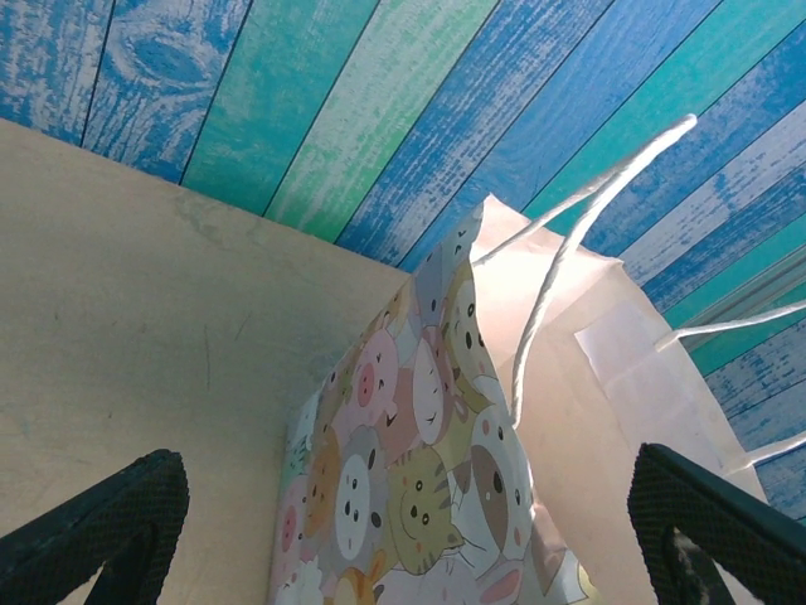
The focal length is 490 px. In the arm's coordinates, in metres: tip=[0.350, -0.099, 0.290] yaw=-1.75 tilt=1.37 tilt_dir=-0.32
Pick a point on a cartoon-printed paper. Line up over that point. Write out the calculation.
Cartoon-printed paper: at (409, 504)
Where the gripper would land: below the picture
Error right in the picture ~ 0.064 m
Error up in the picture ~ 0.050 m
Picture right, in the arm's axes = (cos(yaw), sin(yaw)) = (cos(-1.75), sin(-1.75)) = (-0.178, -0.984)
Picture up, in the arm's axes = (-sin(yaw), cos(yaw)) = (0.984, -0.178)
Move = error right * picture right + error up * picture up = 0.064 * (-0.178, -0.984) + 0.050 * (0.984, -0.178) = (0.038, -0.072) m
New position = tip + move = (0.350, -0.099) + (0.038, -0.072) = (0.388, -0.171) m
Distance to move = sqrt(0.038**2 + (-0.072)**2) = 0.081 m
Lined up already (within 0.02 m)? 0.081 >= 0.02, so no
